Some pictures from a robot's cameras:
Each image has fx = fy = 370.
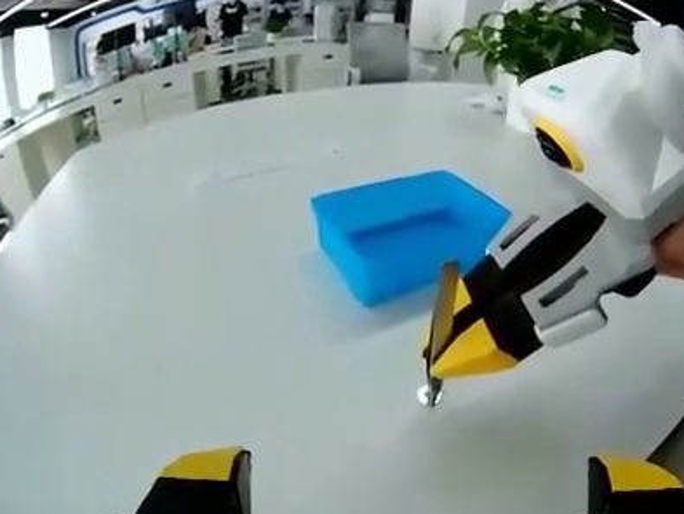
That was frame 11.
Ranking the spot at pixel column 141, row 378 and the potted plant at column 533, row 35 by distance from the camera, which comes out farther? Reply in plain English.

I'd go with the potted plant at column 533, row 35.

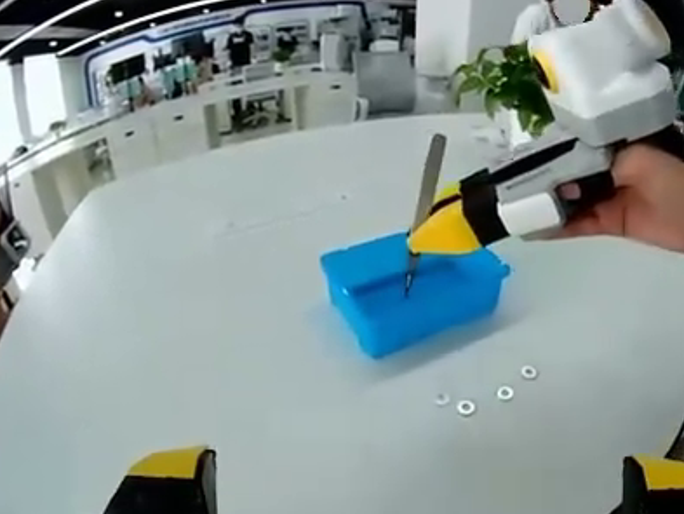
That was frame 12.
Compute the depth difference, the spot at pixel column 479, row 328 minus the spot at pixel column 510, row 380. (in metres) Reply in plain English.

It's 0.060 m deeper.

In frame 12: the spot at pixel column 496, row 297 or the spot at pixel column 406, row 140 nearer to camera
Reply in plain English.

The spot at pixel column 496, row 297, by the look of it.

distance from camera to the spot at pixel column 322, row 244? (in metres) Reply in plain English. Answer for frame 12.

0.514 m or so.

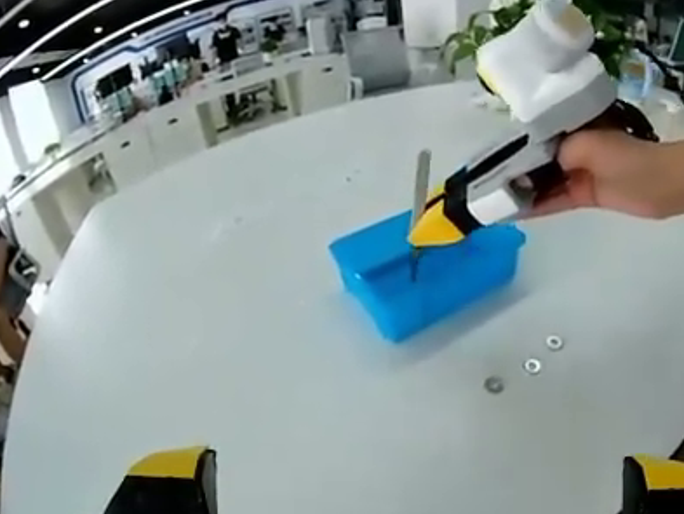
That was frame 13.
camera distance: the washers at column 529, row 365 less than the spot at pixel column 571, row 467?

no

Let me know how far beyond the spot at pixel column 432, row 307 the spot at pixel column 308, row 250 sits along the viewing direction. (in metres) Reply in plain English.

0.158 m more distance.

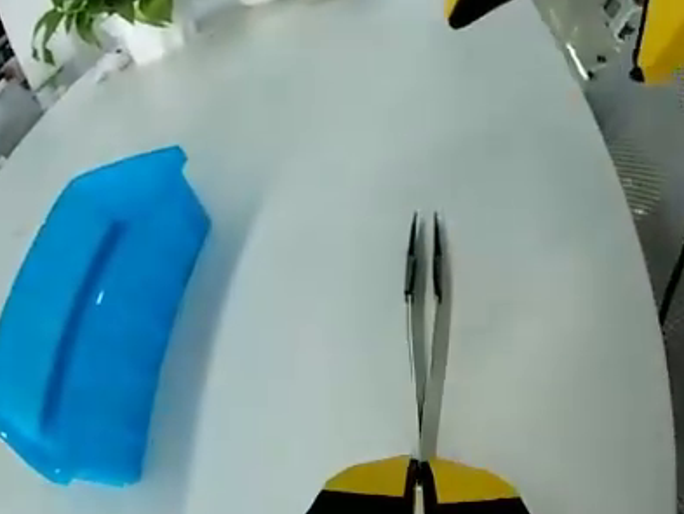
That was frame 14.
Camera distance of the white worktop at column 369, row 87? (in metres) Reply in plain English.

It's about 0.268 m away.

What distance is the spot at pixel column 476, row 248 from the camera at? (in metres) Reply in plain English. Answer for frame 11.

About 0.325 m.

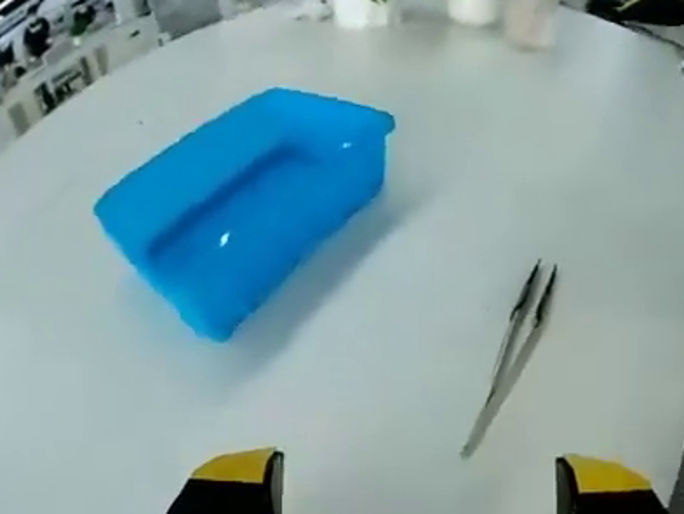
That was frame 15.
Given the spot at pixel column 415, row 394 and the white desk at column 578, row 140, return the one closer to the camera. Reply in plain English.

The spot at pixel column 415, row 394 is closest.

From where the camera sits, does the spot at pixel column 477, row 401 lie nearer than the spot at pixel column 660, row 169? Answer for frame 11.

no

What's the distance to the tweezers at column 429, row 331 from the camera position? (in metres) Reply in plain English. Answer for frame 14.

About 0.145 m.

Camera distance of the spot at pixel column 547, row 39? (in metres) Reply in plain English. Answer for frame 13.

The camera is 0.144 m from the spot at pixel column 547, row 39.

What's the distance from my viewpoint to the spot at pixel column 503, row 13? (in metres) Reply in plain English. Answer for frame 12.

It's 2.350 m away.

